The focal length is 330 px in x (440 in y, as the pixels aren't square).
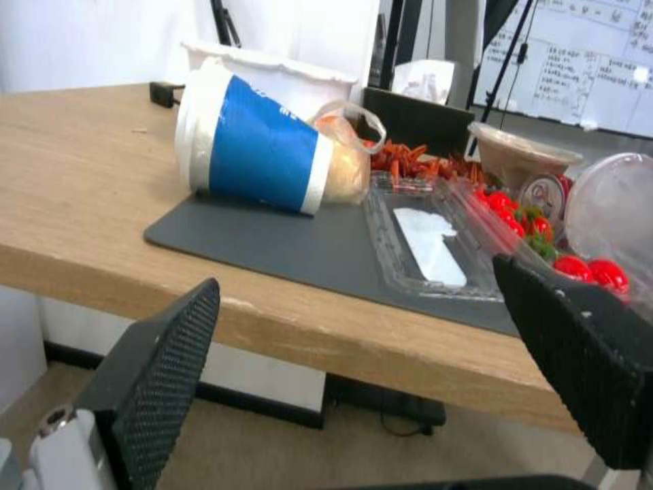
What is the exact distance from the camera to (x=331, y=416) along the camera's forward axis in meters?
1.120

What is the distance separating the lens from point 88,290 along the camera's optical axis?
0.200m

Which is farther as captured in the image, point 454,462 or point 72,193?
point 454,462

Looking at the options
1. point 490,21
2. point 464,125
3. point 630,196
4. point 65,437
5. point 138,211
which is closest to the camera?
point 65,437

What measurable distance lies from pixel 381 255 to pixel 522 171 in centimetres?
25.9

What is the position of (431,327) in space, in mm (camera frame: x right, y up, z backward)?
(66, -36, -210)

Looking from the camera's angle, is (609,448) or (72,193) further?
(72,193)

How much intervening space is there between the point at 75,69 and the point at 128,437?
39.07 inches

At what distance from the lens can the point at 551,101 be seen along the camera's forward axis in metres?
2.333

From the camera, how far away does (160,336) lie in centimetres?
8.6

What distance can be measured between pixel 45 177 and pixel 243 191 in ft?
0.533

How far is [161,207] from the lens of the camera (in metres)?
0.268

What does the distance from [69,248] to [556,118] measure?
2.893 m

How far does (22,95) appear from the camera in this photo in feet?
1.443

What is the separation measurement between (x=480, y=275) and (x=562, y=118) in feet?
8.888

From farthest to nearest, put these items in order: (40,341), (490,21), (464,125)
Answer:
(490,21)
(40,341)
(464,125)

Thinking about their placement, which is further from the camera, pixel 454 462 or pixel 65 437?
pixel 454 462

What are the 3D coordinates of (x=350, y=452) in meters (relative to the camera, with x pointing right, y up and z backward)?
(0.073, -0.465, -1.026)

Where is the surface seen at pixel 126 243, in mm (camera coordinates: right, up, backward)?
(-134, 4, -221)

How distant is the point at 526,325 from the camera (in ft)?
0.332

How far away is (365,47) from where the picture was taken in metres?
0.703

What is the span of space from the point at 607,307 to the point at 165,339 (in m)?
0.112

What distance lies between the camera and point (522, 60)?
221.8cm
